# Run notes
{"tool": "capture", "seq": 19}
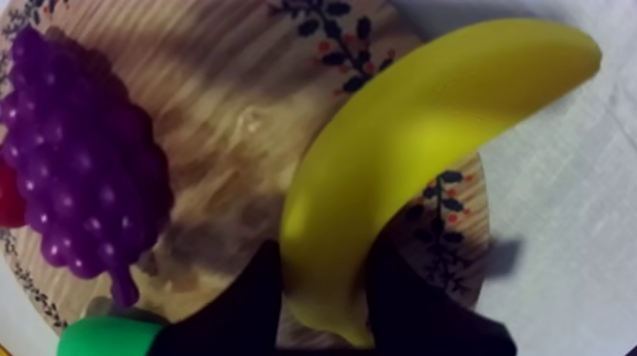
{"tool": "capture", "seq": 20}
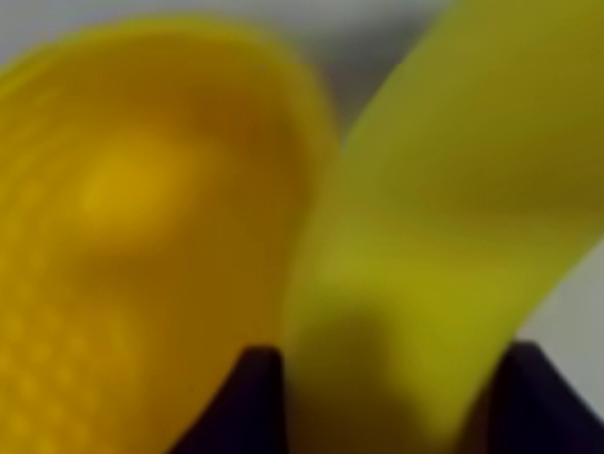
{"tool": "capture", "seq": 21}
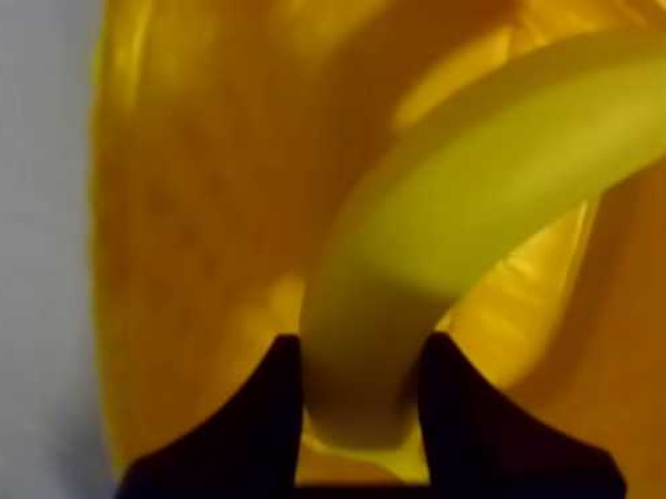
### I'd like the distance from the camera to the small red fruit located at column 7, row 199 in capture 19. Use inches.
5.8 in

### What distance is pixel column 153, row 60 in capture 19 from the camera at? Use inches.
5.3 in

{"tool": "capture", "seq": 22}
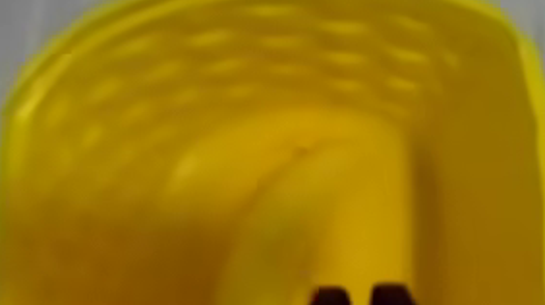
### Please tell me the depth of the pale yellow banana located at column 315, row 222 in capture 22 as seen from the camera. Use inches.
13.7 in

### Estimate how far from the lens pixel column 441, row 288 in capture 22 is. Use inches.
12.5 in

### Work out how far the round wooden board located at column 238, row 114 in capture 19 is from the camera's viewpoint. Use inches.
5.6 in

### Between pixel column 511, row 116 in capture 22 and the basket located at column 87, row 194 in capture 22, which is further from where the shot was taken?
the basket located at column 87, row 194 in capture 22

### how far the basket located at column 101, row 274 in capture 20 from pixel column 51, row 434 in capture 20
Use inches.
3.4 in

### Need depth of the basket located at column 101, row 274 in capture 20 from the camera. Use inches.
17.4 in

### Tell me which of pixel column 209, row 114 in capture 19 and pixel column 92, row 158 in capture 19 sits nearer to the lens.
pixel column 92, row 158 in capture 19

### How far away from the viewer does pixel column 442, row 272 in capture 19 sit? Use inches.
6.1 in

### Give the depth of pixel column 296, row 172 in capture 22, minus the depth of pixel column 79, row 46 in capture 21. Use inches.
5.2 in

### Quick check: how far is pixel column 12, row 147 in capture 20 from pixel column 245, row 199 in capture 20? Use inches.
4.4 in

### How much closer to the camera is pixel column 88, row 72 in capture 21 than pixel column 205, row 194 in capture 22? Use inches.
5.3 in

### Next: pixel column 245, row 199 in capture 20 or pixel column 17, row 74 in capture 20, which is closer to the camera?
pixel column 17, row 74 in capture 20

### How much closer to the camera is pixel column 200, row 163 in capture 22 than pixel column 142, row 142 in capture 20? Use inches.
2.7 in

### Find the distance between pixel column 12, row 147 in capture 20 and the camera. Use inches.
15.3 in

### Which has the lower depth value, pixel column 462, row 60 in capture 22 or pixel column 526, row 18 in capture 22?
pixel column 462, row 60 in capture 22

